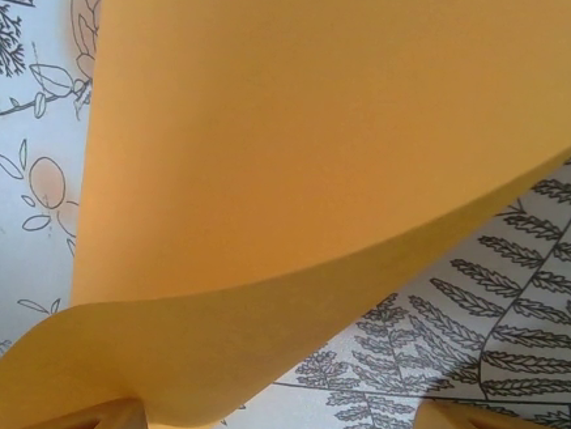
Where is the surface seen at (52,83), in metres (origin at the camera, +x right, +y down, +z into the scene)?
(-0.048, -0.027, 0.106)

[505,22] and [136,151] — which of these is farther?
[136,151]

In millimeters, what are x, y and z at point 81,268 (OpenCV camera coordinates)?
(-46, 12, 115)

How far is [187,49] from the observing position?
0.276 feet

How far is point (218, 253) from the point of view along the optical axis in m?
0.092

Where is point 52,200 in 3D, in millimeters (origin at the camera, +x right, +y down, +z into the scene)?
(-53, -3, 118)

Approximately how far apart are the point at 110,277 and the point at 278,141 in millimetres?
53

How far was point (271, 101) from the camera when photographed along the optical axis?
80mm

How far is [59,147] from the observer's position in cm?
11.1

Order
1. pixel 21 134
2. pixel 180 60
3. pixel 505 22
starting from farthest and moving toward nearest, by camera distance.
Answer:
pixel 21 134 > pixel 180 60 > pixel 505 22

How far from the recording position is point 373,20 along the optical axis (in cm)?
7.0

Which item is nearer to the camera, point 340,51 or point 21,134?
point 340,51

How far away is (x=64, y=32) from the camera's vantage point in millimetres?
100

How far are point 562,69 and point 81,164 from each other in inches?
3.54

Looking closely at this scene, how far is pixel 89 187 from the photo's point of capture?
10.5cm

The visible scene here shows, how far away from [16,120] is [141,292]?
0.048m

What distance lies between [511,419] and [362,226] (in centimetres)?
3.9

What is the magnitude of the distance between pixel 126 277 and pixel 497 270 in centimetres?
7.2

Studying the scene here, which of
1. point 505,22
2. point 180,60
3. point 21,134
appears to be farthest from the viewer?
point 21,134

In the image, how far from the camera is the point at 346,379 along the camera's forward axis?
95 mm

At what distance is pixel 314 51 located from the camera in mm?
74

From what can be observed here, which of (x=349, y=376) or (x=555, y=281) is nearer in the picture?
(x=555, y=281)
